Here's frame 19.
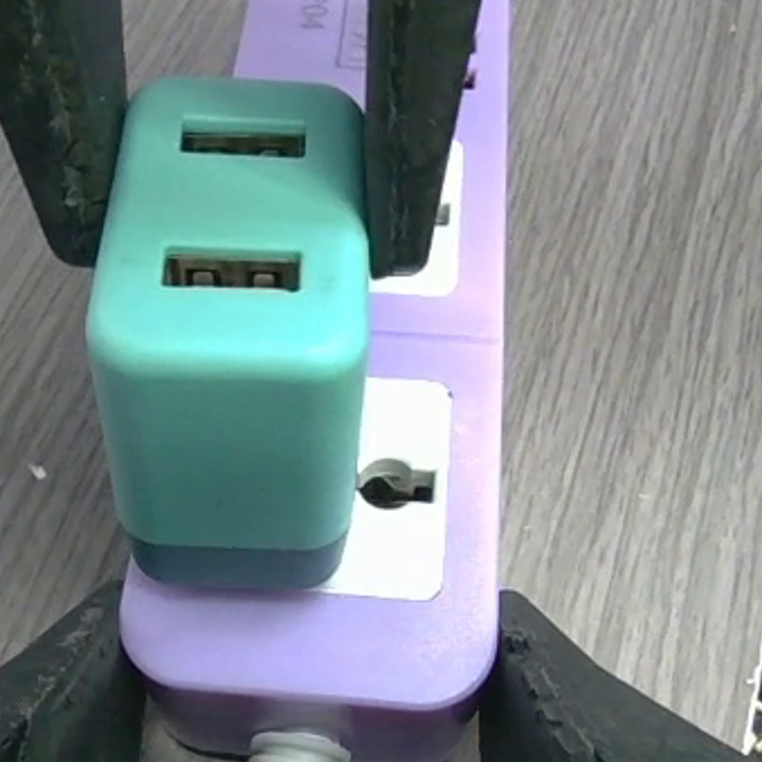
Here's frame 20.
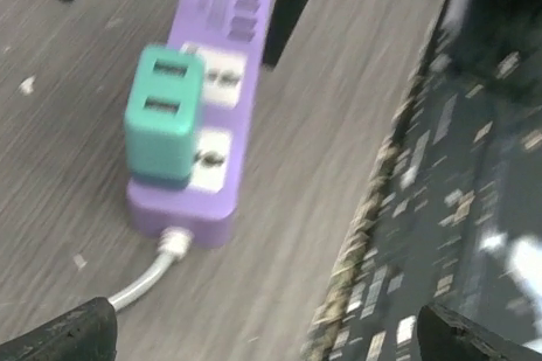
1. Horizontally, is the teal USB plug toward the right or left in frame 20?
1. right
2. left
2
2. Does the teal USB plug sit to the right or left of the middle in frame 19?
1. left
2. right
1
